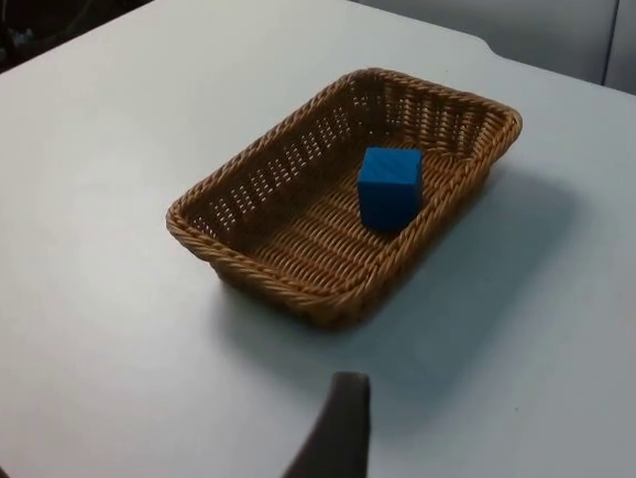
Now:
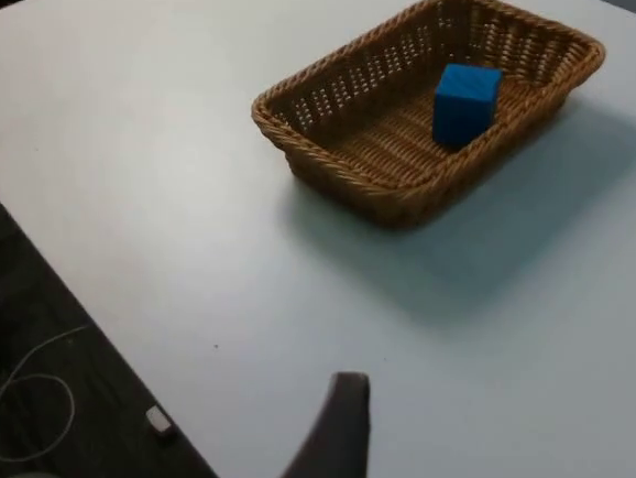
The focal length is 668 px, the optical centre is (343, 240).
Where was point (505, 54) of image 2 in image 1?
[424, 128]
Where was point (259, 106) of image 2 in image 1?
[173, 215]
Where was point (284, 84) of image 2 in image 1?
[199, 187]
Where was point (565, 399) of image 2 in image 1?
out of view
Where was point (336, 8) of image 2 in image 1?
[249, 92]
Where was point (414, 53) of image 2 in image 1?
[332, 135]
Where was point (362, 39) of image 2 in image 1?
[277, 128]
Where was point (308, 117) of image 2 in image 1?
[230, 216]
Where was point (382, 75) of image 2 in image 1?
[303, 162]
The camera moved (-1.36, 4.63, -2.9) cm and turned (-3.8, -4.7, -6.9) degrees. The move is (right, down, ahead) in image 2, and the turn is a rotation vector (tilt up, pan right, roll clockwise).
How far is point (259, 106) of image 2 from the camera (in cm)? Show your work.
Match in image 1: (173, 215)
Lens distortion: small
With the camera's turn undone = (173, 215) rotated by (3.8, 4.7, 6.9) degrees = (236, 155)
Parallax in y = 155 − 106 = 49 px
Pixels from centre = 155 − 240 = -85 px
Depth = (focal length × move down − pixels from centre × move ahead) ÷ parallax = (668 × 4.63 − (-85) × (-2.9)) ÷ 49 = (3092.84 − 246.5) ÷ 49 = 2846.34 ÷ 49 = 58.1 cm
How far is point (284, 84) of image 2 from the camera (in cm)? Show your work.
Match in image 1: (199, 187)
Lens distortion: small
With the camera's turn undone = (199, 187) rotated by (3.8, 4.7, 6.9) degrees = (264, 130)
Parallax in y = 130 − 84 = 46 px
Pixels from centre = 130 − 240 = -110 px
Depth = (focal length × move down − pixels from centre × move ahead) ÷ parallax = (668 × 4.63 − (-110) × (-2.9)) ÷ 46 = (3092.84 − 319) ÷ 46 = 2773.84 ÷ 46 = 60.3 cm
